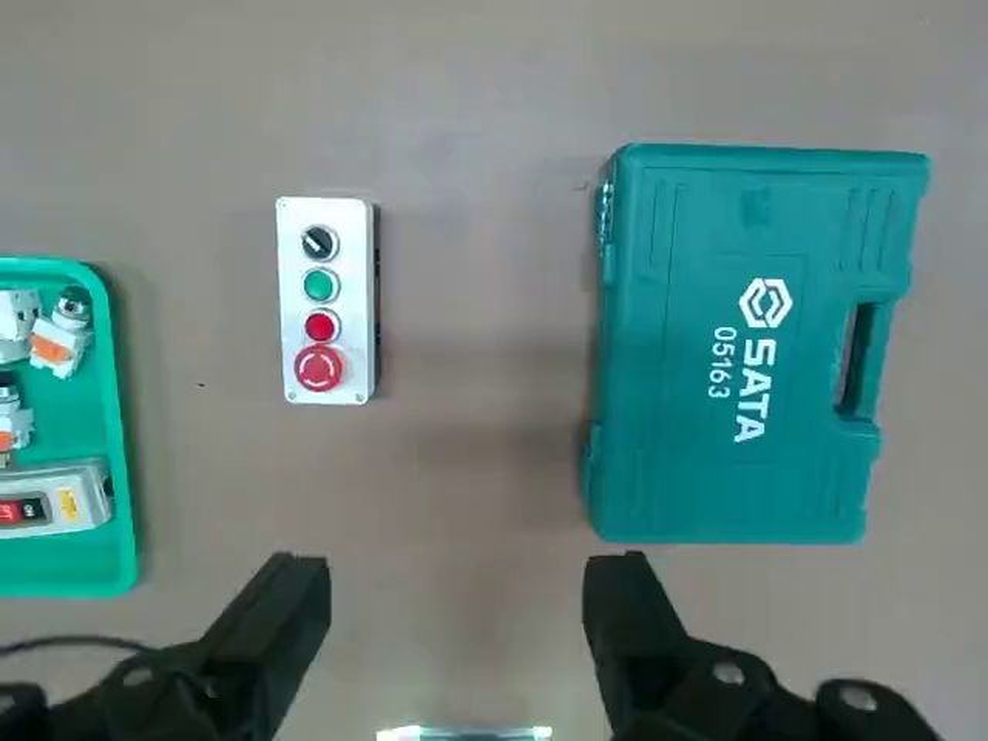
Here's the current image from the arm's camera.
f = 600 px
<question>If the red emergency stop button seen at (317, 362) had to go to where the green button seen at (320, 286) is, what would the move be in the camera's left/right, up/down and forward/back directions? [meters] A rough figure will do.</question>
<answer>right by 0.00, up by 0.06, back by 0.01</answer>
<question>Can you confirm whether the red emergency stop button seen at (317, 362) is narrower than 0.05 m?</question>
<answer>Yes.</answer>
